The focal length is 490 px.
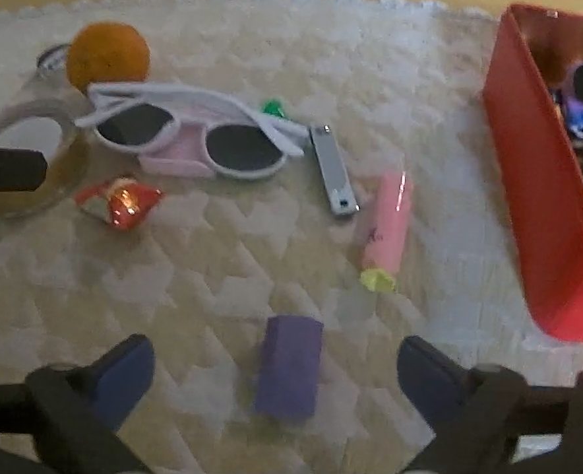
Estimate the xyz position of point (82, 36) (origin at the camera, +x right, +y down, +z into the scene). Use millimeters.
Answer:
(-127, -122, 263)

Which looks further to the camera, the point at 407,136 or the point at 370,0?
the point at 370,0

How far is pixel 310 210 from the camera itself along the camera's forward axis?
0.769ft

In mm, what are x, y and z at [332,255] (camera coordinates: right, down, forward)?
(18, 8, 218)

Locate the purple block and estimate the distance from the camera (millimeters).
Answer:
(287, 366), 173 millimeters

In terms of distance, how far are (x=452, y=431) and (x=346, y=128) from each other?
0.718 feet

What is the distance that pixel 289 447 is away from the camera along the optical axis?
167 mm

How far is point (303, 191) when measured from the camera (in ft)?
0.79

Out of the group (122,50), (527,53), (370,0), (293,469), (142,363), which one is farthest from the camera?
(370,0)

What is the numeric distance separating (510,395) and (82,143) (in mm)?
241

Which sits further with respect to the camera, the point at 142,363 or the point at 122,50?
the point at 122,50

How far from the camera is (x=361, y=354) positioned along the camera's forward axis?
190mm

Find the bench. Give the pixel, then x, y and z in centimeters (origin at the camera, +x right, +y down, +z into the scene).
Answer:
[223, 280], at (-2.9, 1.9, 21.2)

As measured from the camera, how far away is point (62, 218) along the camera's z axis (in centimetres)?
23.6

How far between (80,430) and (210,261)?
15.2 centimetres

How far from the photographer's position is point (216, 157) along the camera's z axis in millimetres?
243

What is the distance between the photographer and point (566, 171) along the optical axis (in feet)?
0.55

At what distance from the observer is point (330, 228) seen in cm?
22.8

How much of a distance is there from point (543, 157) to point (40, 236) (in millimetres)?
243
